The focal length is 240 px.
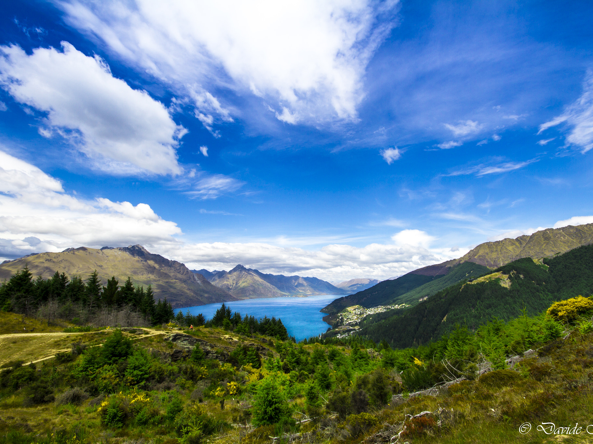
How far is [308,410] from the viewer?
20.3 m

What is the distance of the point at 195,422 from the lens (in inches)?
622

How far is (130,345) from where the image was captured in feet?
99.9

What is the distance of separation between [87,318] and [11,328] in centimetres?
3244

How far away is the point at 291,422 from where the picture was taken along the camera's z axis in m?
15.6

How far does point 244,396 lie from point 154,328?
119ft

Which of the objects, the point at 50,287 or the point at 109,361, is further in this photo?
the point at 50,287

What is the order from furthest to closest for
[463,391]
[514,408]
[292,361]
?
[292,361] > [463,391] > [514,408]

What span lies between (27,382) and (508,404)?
34777 mm

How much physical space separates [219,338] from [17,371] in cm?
3420

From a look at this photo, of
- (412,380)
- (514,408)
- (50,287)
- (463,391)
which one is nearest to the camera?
(514,408)

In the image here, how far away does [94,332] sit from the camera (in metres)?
39.0

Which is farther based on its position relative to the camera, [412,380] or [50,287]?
[50,287]

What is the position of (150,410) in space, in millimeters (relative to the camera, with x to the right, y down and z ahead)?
(-10793, 14183, 18537)

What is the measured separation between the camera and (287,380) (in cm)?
2610

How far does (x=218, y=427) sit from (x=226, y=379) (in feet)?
58.6

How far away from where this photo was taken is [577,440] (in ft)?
18.1

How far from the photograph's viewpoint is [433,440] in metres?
7.57

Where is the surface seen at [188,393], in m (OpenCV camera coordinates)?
(-11.90, 19.39, 27.62)

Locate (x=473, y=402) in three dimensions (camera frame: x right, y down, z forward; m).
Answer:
(7.21, 7.37, 9.43)

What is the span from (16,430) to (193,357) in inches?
974

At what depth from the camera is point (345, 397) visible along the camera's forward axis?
18212mm
